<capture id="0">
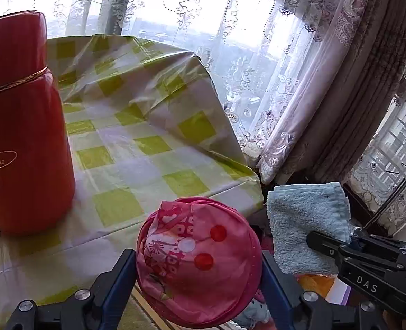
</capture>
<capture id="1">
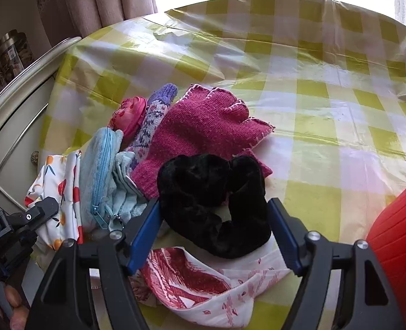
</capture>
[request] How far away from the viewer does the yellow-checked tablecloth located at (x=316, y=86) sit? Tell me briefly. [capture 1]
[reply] Somewhere near 0.243 meters.
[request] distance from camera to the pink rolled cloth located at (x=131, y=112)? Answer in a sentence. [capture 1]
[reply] It's about 0.209 meters away.
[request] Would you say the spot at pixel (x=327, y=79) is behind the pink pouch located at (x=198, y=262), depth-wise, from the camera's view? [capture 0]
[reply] Yes
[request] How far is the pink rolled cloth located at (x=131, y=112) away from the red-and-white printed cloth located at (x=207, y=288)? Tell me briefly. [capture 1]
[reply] Looks like 0.205 meters.
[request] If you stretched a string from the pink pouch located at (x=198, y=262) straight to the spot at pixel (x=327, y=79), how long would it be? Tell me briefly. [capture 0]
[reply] Around 1.149 meters.
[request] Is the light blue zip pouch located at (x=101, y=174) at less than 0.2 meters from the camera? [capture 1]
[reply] Yes
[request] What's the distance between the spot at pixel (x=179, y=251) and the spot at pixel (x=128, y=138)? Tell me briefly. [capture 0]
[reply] About 0.326 meters apart.
